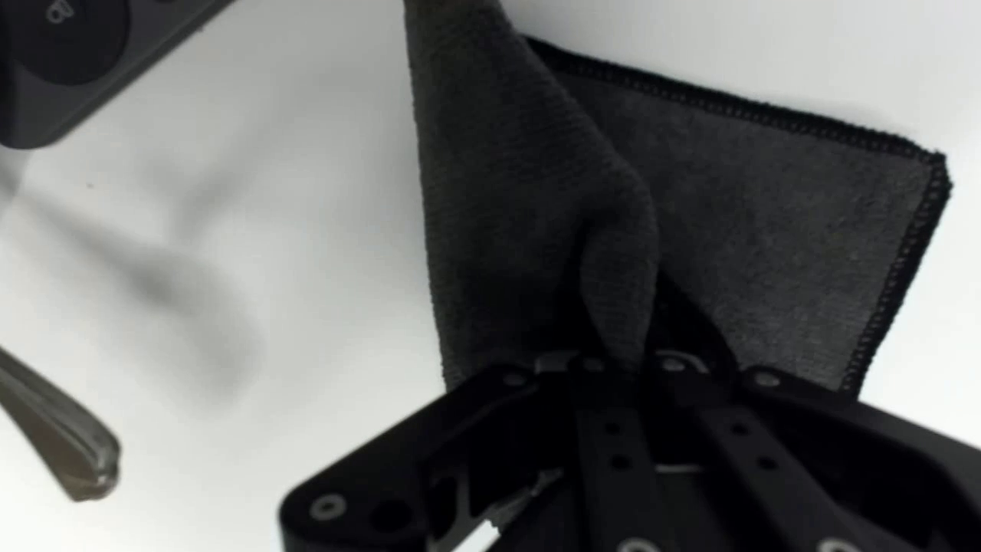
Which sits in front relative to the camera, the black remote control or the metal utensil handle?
The metal utensil handle
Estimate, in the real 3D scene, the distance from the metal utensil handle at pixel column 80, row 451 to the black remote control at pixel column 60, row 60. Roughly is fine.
11 cm
